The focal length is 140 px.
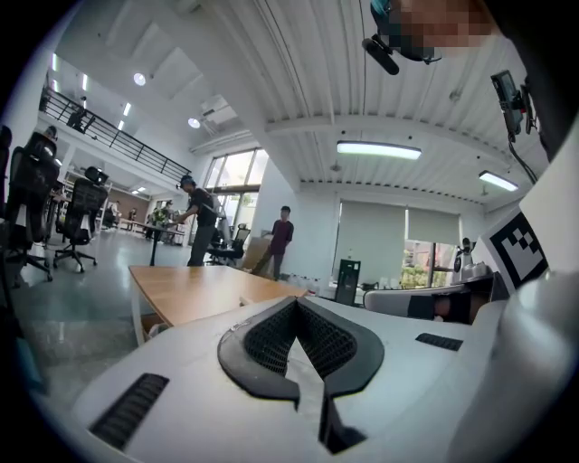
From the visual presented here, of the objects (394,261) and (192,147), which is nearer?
(394,261)

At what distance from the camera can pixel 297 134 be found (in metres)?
1.95

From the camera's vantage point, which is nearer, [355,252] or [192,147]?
[355,252]

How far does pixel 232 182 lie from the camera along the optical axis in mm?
4818

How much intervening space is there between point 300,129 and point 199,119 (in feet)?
17.28

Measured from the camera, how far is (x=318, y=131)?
182.8cm

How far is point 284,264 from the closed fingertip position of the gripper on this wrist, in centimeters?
327.9

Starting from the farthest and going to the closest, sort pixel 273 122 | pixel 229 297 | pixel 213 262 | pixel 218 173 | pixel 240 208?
pixel 218 173
pixel 240 208
pixel 213 262
pixel 273 122
pixel 229 297

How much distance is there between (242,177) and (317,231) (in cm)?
351.6

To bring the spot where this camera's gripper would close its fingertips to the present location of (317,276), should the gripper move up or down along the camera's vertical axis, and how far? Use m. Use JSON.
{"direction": "down", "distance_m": 1.001}

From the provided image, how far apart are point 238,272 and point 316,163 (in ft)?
8.21

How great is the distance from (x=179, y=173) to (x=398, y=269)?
27.928 feet

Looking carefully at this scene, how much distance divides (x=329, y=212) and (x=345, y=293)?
1869mm

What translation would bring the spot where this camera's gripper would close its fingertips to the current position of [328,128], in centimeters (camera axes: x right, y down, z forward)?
(46.2, -140.0, 141.9)

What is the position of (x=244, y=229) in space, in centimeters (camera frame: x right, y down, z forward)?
(-111.0, -3.6, 303.9)

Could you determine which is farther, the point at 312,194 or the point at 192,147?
the point at 192,147

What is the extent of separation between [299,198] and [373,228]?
198.9 cm

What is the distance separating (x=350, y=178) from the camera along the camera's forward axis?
295.2 cm

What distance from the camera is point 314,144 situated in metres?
2.12

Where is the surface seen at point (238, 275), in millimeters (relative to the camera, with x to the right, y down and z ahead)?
(-517, 422, 1208)

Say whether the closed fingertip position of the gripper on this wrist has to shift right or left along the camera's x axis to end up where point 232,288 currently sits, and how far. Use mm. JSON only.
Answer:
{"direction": "left", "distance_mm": 415}

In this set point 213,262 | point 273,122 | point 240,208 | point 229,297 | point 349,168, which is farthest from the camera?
point 240,208

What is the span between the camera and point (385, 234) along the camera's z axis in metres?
2.92

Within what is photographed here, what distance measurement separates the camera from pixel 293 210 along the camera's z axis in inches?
138.91

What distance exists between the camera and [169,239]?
14.233 feet

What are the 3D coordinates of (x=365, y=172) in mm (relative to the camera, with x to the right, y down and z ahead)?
(1528, -1249, 2588)

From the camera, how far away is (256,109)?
1.47m
